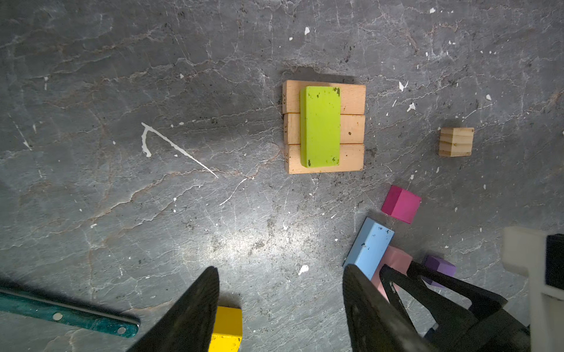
> Which side should the tan cube seen at <455, 143> be moved toward, right or left in this photo, to come in line with the gripper?
left
> To reach the lime bar, does the gripper need to move down or up in the image?
up
> Gripper needs clearance from the lime bar. Right or left?
left
